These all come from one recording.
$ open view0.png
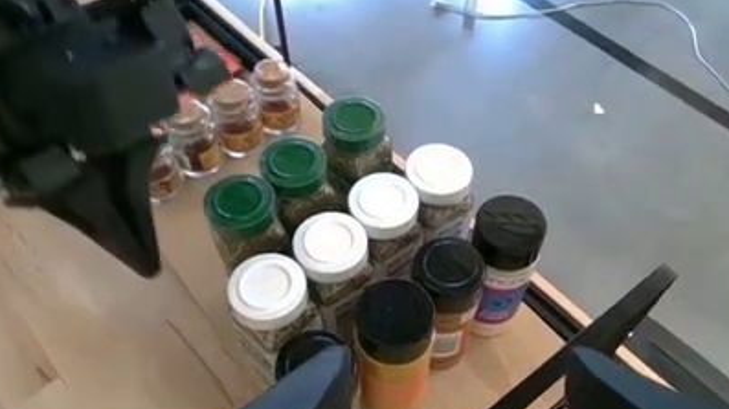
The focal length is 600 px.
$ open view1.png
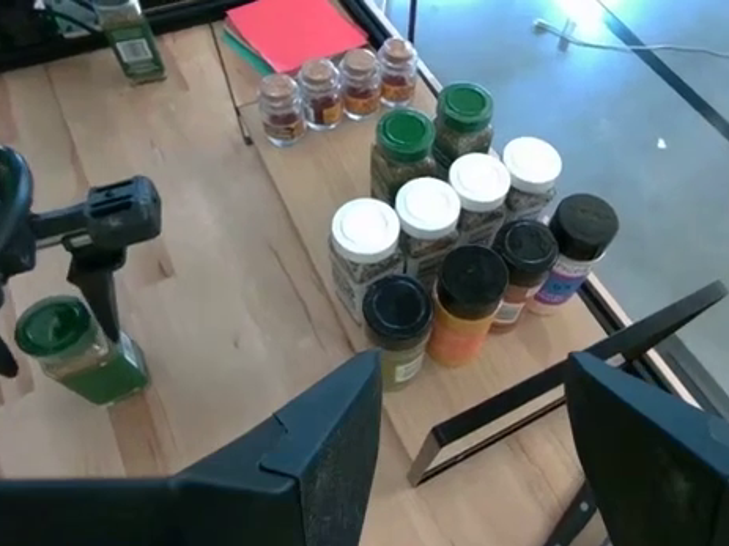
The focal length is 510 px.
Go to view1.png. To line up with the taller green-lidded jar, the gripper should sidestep left.
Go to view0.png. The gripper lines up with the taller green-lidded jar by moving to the left.
